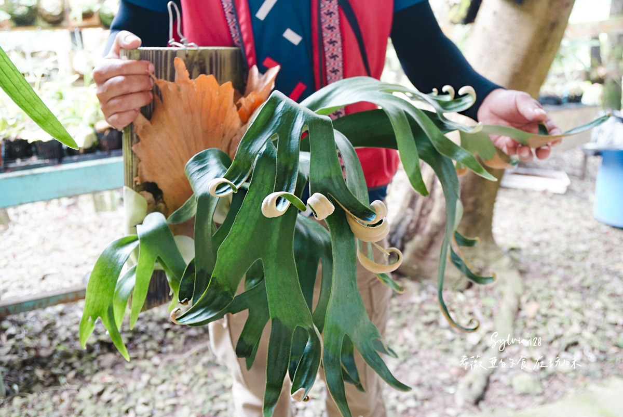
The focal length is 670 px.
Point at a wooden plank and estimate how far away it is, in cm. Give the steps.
Position in the image: (165, 69)
Opposite edges: (143, 309), (193, 49)
Apparent size = sqrt((193 - 143)^2 + (309 - 49)^2) = 265 px
True size: about 33.0 cm
Distance from the camera = focal length * true size / apparent size = 670 * 33.0 / 265 = 83.4 cm
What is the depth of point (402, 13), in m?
1.015
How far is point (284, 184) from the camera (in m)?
0.627
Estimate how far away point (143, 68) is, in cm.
76.9
